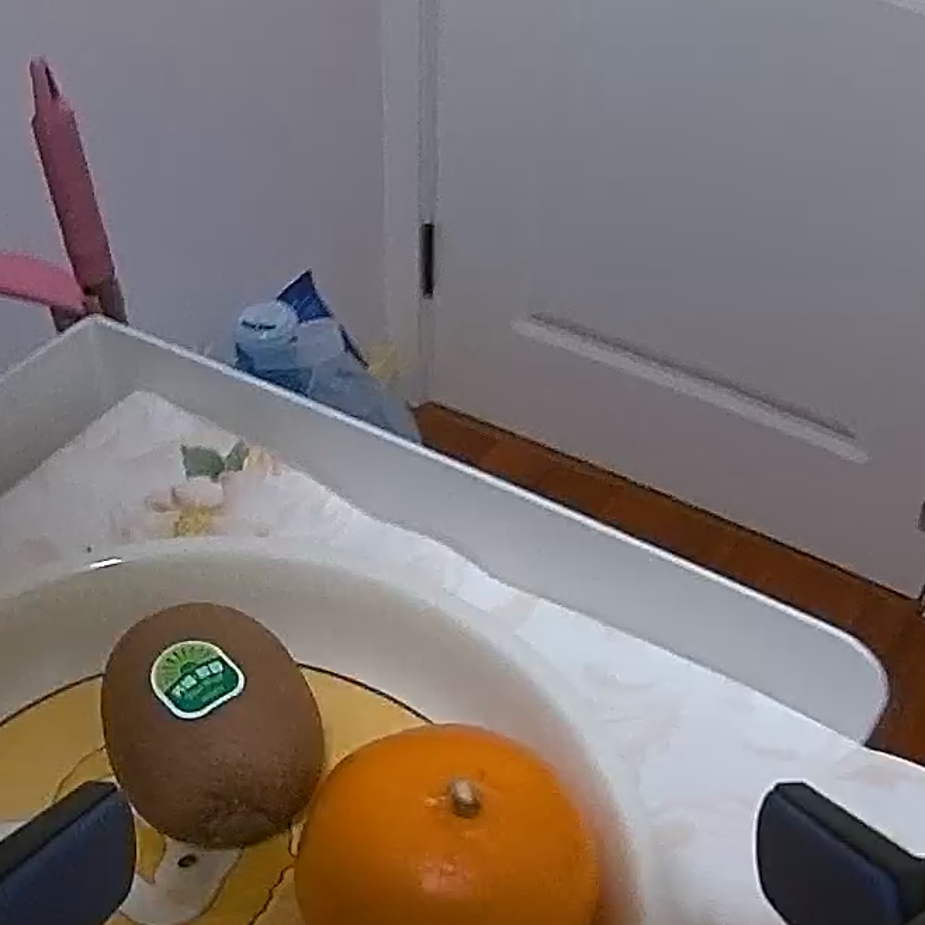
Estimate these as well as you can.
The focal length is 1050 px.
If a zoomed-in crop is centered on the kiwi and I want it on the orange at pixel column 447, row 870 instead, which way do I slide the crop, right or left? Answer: right
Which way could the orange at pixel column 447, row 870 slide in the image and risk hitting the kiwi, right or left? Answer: left
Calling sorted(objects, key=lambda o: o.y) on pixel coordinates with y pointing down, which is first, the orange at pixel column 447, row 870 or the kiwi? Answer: the kiwi
